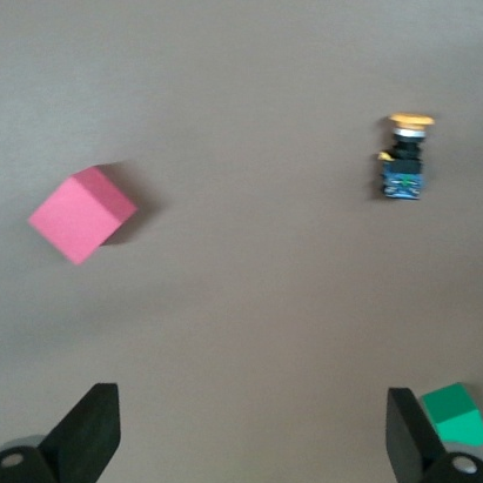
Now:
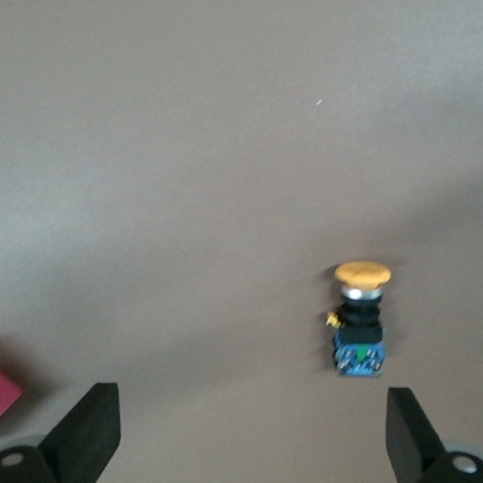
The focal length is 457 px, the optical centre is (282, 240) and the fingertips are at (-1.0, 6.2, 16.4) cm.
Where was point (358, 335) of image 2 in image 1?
[404, 167]
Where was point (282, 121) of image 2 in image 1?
out of view
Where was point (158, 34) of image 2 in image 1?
out of view
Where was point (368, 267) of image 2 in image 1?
[416, 115]
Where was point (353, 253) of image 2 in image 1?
[403, 106]
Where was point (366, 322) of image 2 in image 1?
[411, 156]
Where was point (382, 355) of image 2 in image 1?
[422, 184]
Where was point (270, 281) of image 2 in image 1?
[337, 126]
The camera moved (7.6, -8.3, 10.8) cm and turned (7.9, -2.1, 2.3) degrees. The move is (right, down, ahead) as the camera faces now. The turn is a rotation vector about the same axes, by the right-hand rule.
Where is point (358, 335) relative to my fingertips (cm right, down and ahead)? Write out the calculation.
Match in image 1: (404, 167)
Lens distortion: small
With the camera's turn undone = (404, 167) rotated by (-7.9, 2.1, -2.3) degrees = (419, 225)
Parallax in y = 225 − 335 = -110 px
Pixels from centre = 225 − 240 = -15 px
Depth = (focal length × move down − pixels from centre × move ahead) / parallax = (457 × (-8.3) − (-15) × 10.8) / (-110) = (-3793.1 − (-162)) / (-110) = -3631.1 / (-110) = 33.0 cm
Right of the camera = (x − centre x) × depth / focal length = (358 − 282) × 33.0 / 457 = 5.5 cm
Down from the camera = (y − centre y) × depth / focal length = (335 − 240) × 33.0 / 457 = 6.9 cm
From the fingertips = (right, down, depth) − fingertips = (5.5, 6.9, 33.0) − (-1.0, 6.2, 16.4) = (6.5, 0.7, 16.6) cm
Between the fingers? no
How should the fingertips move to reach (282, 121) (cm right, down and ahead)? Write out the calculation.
Match in image 1: out of view, so can't triangulate
Estimated depth ≈ 32.5 cm
Right of the camera = (x − centre x) × depth / focal length = (282 − 282) × 32.5 / 457 = 0.0 cm
Down from the camera = (y − centre y) × depth / focal length = (121 − 240) × 32.5 / 457 = -8.5 cm
From the fingertips = (right, down, depth) − fingertips = (0.0, -8.5, 32.5) − (-1.0, 6.2, 16.4) = (1.0, -14.7, 16.1) cm
Between the fingers? no
